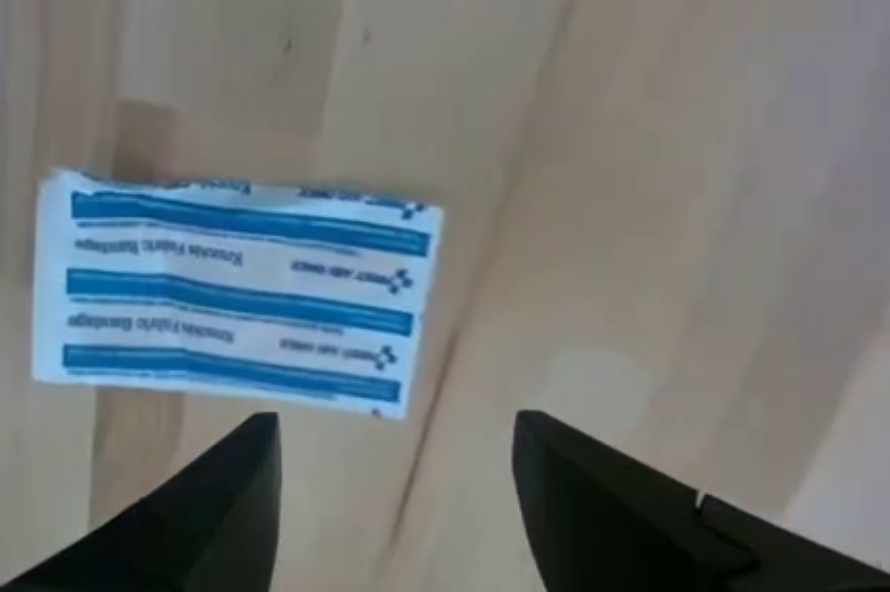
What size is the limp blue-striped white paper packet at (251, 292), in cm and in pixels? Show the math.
Actual size ≈ 9.1 cm
Edges: (35, 270), (422, 310)
Apparent size = sqrt((422 - 35)^2 + (310 - 270)^2) = 389 px
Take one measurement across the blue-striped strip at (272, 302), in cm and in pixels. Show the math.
Actual size ≈ 8.1 cm
Edges: (66, 279), (413, 319)
Apparent size = sqrt((413 - 66)^2 + (319 - 279)^2) = 349 px
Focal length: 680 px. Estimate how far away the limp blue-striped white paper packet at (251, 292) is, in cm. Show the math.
Depth = focal length * actual size / apparent size = 680 * 9.1 / 389 = 15.9 cm
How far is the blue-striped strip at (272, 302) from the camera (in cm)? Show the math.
Depth = focal length * actual size / apparent size = 680 * 8.1 / 349 = 15.8 cm
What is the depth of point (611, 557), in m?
0.081
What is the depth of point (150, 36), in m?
0.142
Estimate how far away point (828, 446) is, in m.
0.164
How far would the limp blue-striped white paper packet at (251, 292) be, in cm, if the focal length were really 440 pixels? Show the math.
Depth = focal length * actual size / apparent size = 440 * 9.1 / 389 = 10.3 cm
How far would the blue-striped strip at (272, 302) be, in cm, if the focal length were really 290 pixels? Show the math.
Depth = focal length * actual size / apparent size = 290 * 8.1 / 349 = 6.7 cm
